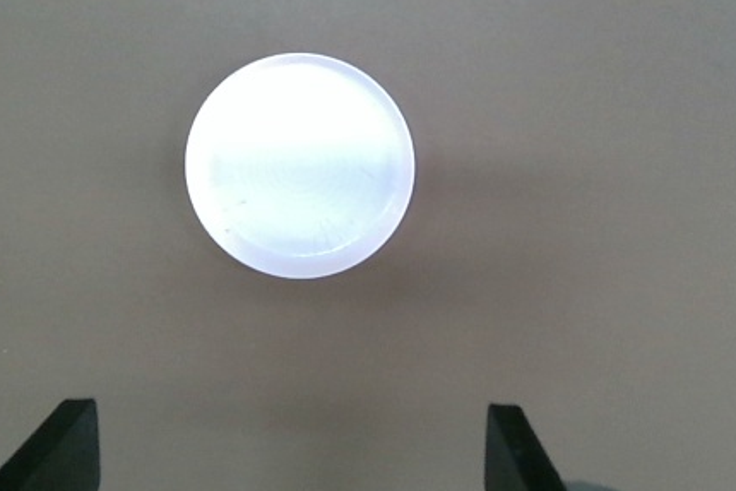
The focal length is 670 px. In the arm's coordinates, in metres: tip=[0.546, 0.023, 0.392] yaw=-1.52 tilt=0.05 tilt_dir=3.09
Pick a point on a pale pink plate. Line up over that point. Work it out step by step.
Pale pink plate: at (302, 165)
Where the gripper would land: (326, 172)
Gap right in the picture ~ -0.020 m
Gap up in the picture ~ 0.006 m
Picture right, in the arm's axes = (cos(yaw), sin(yaw)) = (cos(-1.52), sin(-1.52)) = (0.051, -0.999)
Picture up, in the arm's axes = (-sin(yaw), cos(yaw)) = (0.999, 0.051)
Move = gap right * picture right + gap up * picture up = -0.020 * (0.051, -0.999) + 0.006 * (0.999, 0.051) = (0.005, 0.020) m
Goal = tip + move = (0.546, 0.023) + (0.005, 0.020) = (0.551, 0.043) m
Length of the move = sqrt(0.005**2 + 0.020**2) = 0.021 m
Already lined up (within 0.02 m)? 0.021 >= 0.02, so no
